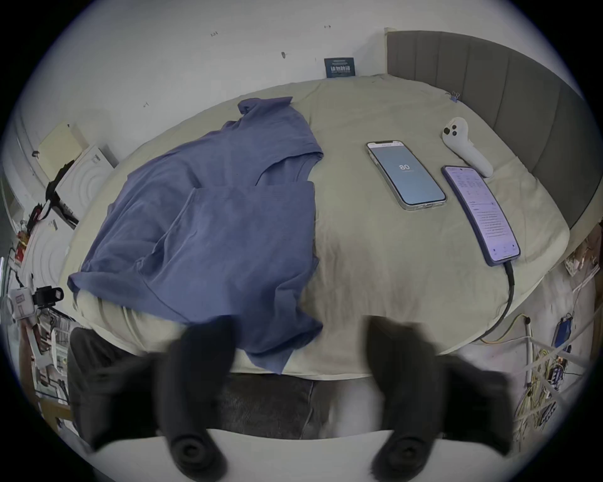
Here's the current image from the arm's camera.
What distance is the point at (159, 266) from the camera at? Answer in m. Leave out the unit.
0.196

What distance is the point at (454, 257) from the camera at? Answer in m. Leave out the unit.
0.144

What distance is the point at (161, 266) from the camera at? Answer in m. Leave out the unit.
0.194

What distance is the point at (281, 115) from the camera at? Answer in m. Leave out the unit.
0.352

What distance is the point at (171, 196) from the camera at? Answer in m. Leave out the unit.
0.278

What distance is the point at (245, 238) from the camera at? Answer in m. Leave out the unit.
0.191

